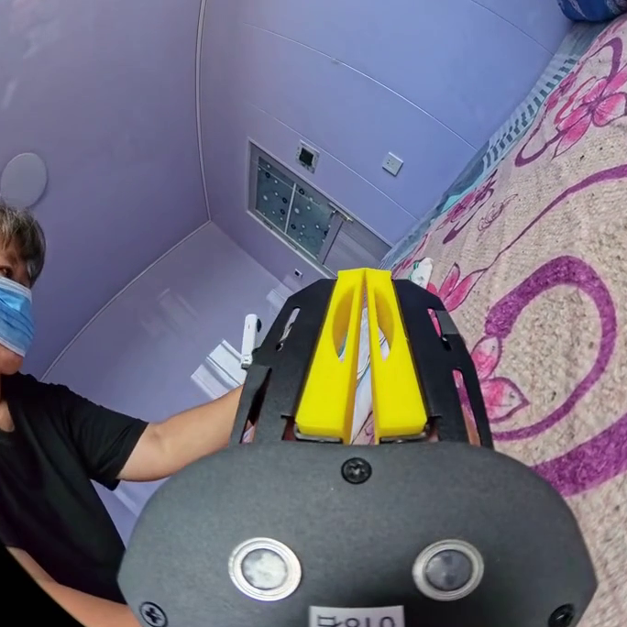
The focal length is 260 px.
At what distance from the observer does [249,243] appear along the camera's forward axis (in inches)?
112.99

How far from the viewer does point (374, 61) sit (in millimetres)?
782

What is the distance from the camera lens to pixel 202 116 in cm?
180.2

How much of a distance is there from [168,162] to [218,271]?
4.391ft

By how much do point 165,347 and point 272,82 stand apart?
265.0cm

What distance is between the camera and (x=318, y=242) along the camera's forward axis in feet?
6.756

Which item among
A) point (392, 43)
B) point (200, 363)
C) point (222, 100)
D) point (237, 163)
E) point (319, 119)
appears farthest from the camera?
point (200, 363)

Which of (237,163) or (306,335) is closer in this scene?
(306,335)

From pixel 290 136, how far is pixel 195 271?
207.2cm

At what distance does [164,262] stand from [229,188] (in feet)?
4.273

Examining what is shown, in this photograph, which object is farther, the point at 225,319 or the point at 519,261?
the point at 225,319

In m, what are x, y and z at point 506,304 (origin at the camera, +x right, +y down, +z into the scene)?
(0.130, -0.002, 0.144)

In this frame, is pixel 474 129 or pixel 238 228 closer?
pixel 474 129

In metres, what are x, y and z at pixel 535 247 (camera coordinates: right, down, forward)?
(0.164, -0.044, 0.140)

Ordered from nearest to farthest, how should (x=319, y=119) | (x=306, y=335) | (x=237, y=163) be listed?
1. (x=306, y=335)
2. (x=319, y=119)
3. (x=237, y=163)

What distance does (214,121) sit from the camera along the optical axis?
5.708ft

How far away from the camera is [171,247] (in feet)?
9.812

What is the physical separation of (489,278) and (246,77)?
193.3 centimetres

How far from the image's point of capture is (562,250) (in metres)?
0.109

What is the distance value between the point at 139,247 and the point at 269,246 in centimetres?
151.5

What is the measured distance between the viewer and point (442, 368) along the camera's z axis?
0.228ft

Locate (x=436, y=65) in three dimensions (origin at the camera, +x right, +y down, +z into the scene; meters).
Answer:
(0.461, -1.004, 0.647)

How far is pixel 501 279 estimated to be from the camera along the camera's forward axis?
16.5 cm
